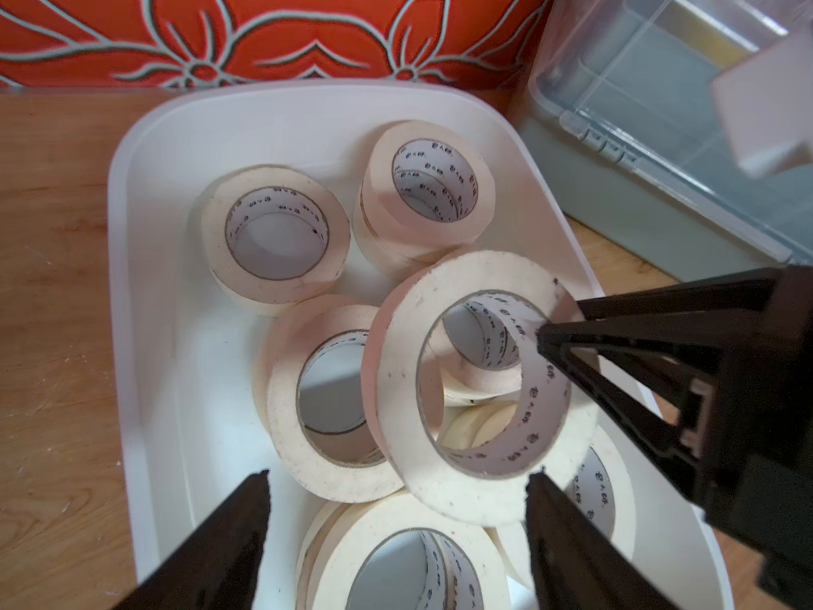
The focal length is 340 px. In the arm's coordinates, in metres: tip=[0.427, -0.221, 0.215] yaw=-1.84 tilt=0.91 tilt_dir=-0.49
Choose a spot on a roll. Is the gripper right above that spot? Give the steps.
Roll: at (260, 191)
Going straight down, the gripper lands at: (337, 470)
Offset right in the picture ≈ -0.073 m
Offset up in the picture ≈ 0.198 m
Picture right, in the arm's axes = (cos(yaw), sin(yaw)) = (cos(-1.84), sin(-1.84)) = (-0.266, -0.964)
Picture up, in the arm's axes = (-sin(yaw), cos(yaw)) = (0.964, -0.266)
Move = offset right × picture right + offset up × picture up = -0.073 × (-0.266, -0.964) + 0.198 × (0.964, -0.266) = (0.210, 0.018) m
Goal = tip + move = (0.427, -0.221) + (0.210, 0.018) = (0.637, -0.203) m
Length of the move = √(0.210² + 0.018²) = 0.211 m
Lined up (within 0.02 m)? 0.211 ≥ 0.02, so no
